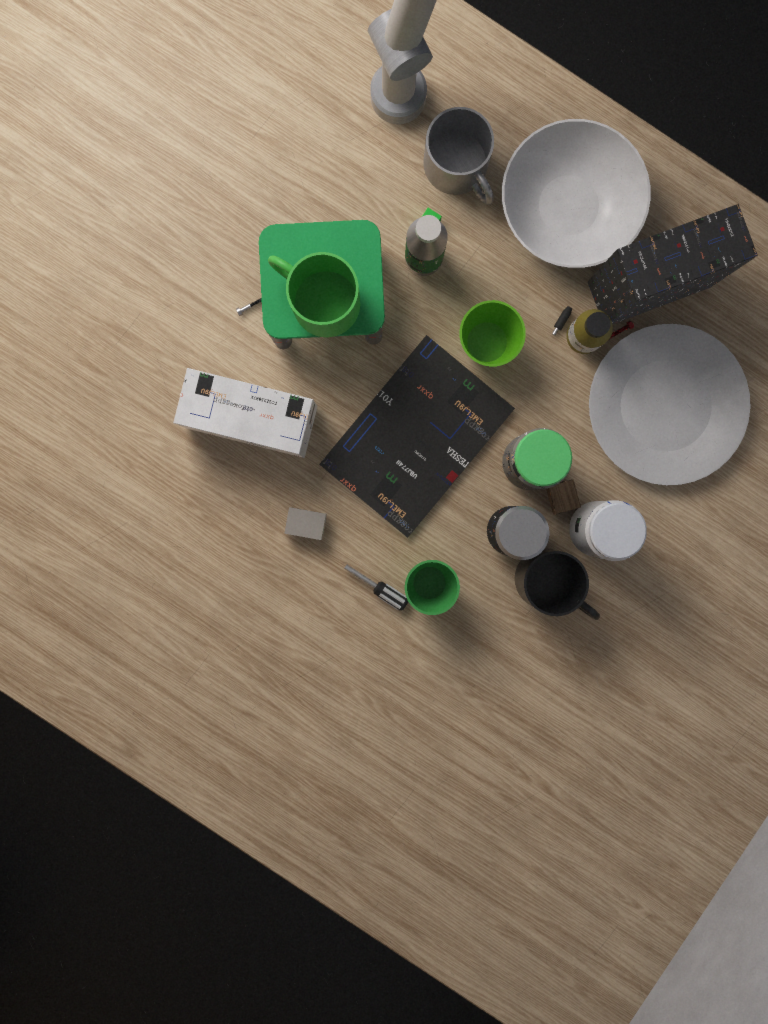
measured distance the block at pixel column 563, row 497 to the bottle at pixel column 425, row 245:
0.37 meters
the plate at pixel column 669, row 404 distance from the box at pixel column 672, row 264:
0.24 meters
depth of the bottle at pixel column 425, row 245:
1.35 meters
